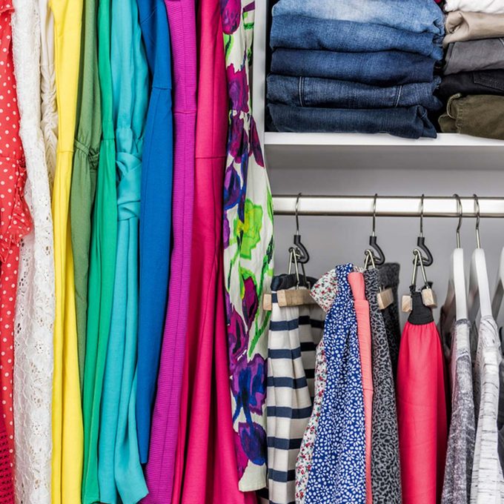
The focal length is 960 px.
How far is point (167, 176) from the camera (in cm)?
135.1
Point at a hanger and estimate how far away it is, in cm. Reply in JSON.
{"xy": [456, 279], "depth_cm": 141.7}
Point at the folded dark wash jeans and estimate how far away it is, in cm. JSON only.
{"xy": [347, 93], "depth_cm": 147.5}
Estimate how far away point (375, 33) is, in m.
1.458
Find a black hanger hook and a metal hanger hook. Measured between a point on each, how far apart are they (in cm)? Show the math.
Black hanger hook: pixel (422, 239), depth ≈ 145.2 cm
Metal hanger hook: pixel (459, 219), depth ≈ 145.5 cm
Offset across the image ≈ 6.4 cm
Depth offset = 145.5 - 145.2 = 0.3 cm
Distance = sqrt(offset across the image^2 + depth offset^2) = sqrt(6.4^2 + 0.3^2) = 6.4 cm
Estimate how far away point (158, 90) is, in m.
1.363
